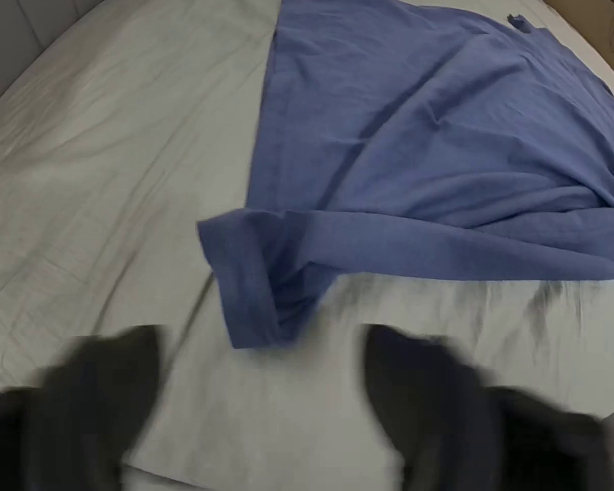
the depth at the spot at pixel <480, 219>? I need it in cm. Round it. Just the number.
Answer: 18
the depth at the spot at pixel <421, 150>? I need it in cm. Round it. Just the number.
Answer: 20
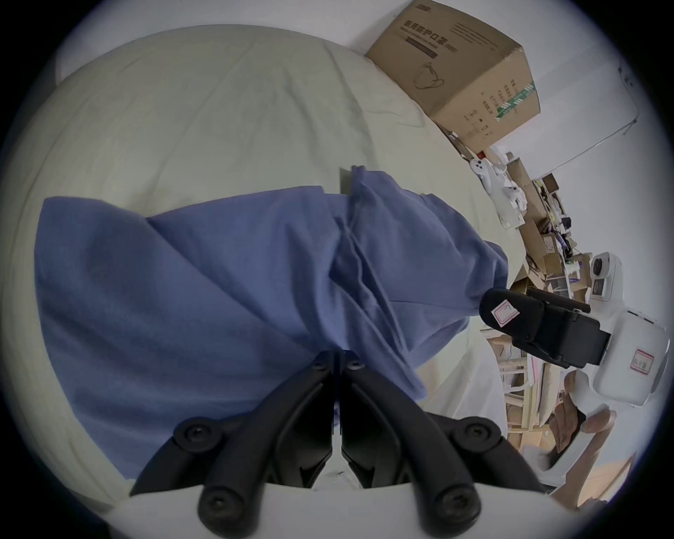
the depth at the spot at pixel <329, 364>? I need it in cm. Round it. Just the number.
Answer: 9
the depth at the spot at pixel <280, 212>? I need it in cm. Round it. Just the number.
Answer: 14
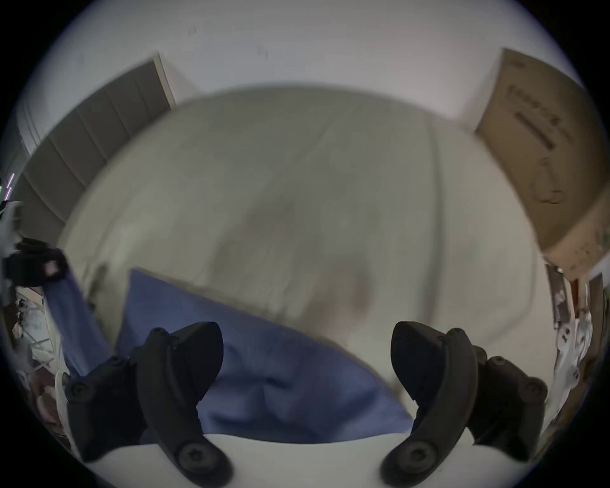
the depth at the spot at pixel <247, 310>? I need it in cm. Round it. Just the number.
Answer: 14
the depth at the spot at pixel <403, 354>? I need it in cm. Round it. Just the number.
Answer: 10
